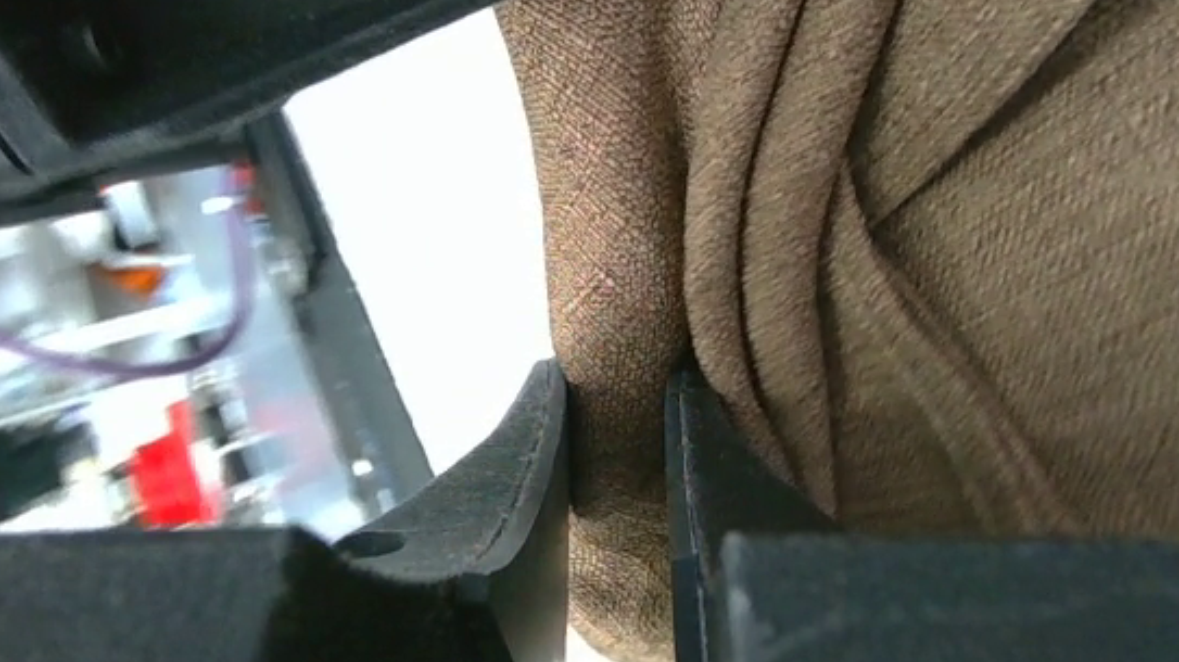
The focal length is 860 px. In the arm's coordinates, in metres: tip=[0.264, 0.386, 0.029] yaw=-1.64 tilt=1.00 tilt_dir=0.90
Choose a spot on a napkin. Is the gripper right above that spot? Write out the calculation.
Napkin: pixel (1088, 176)
Going straight down, the gripper lands at: (690, 355)
Error right in the image ≈ 0.068 m
Error up in the image ≈ 0.049 m
Image right, in the arm's axes = (cos(yaw), sin(yaw)) = (cos(-1.64), sin(-1.64)) = (-0.069, -0.998)
Image up, in the arm's axes = (-sin(yaw), cos(yaw)) = (0.998, -0.069)
Move = error right · image right + error up · image up = 0.068 · (-0.069, -0.998) + 0.049 · (0.998, -0.069) = (0.044, -0.071) m
Target = tip + move = (0.264, 0.386) + (0.044, -0.071) = (0.308, 0.315) m
Distance to move = √(0.044² + (-0.071)²) = 0.084 m
Lined up (within 0.02 m)? 0.084 ≥ 0.02, so no
